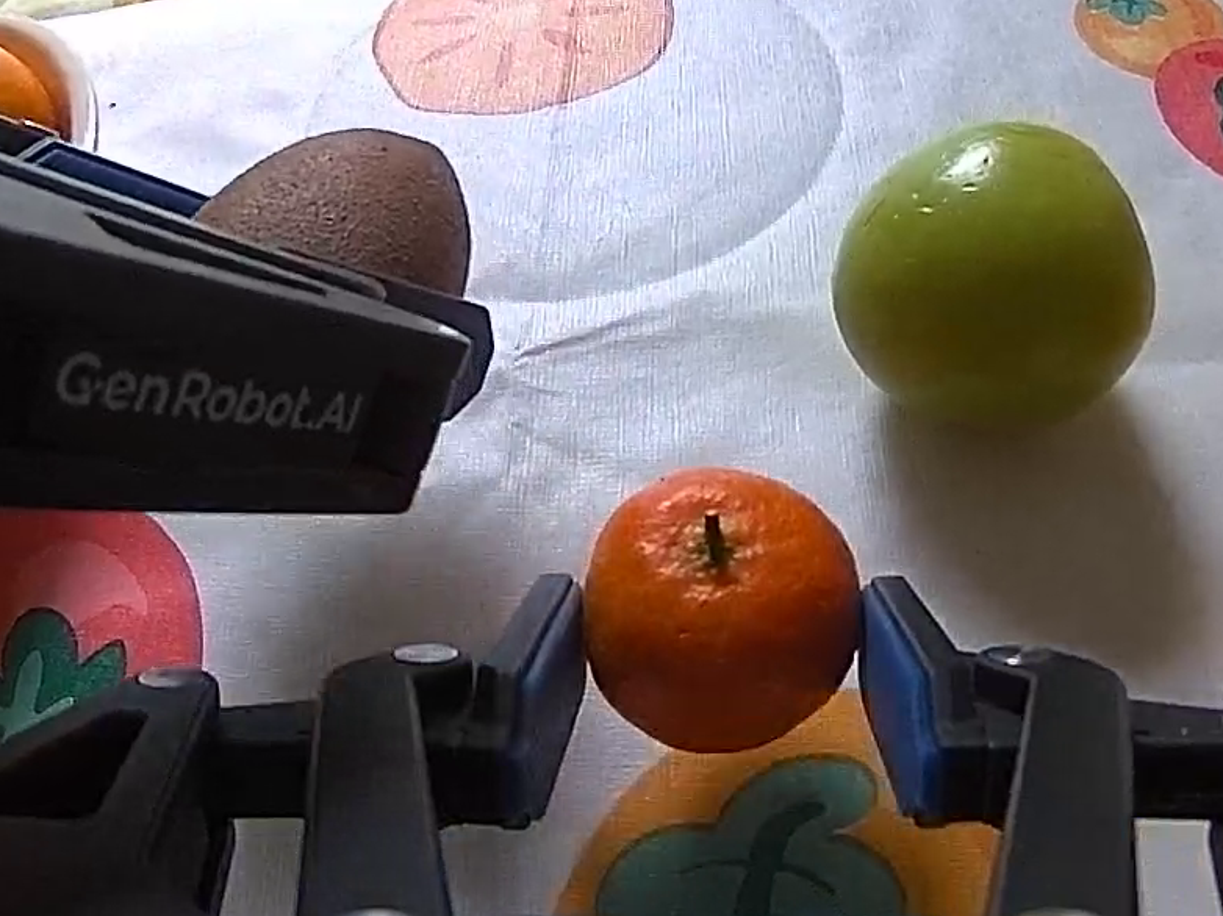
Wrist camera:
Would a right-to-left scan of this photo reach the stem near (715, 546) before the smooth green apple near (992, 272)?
no
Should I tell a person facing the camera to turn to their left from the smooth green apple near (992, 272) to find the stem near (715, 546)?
no
